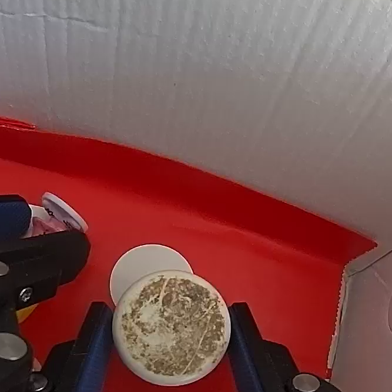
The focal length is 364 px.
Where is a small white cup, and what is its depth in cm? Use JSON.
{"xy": [171, 329], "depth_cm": 9.7}
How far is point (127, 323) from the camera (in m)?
0.096
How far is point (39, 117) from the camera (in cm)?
12.3
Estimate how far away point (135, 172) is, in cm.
13.4
